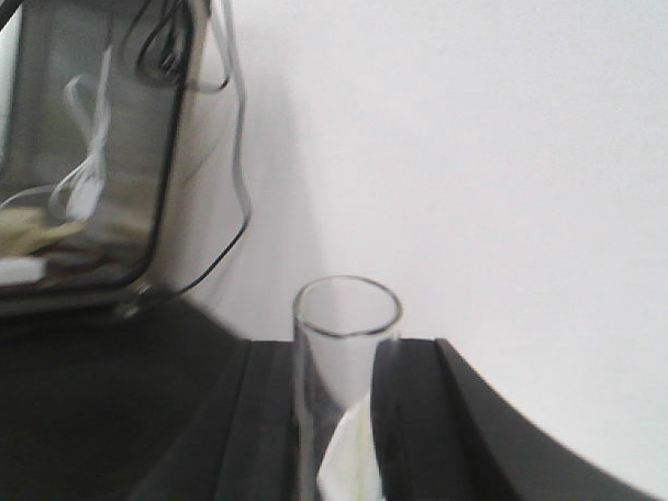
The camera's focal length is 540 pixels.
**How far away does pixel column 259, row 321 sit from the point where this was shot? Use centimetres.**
Roughly 97.7 cm

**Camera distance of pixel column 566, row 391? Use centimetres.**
Roughly 62.5 cm

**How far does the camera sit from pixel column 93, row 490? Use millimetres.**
Roughly 565 mm

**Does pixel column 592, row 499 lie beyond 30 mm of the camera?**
Yes

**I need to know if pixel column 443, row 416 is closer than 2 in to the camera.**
No

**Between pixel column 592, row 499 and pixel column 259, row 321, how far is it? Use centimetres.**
Roughly 93.3 cm

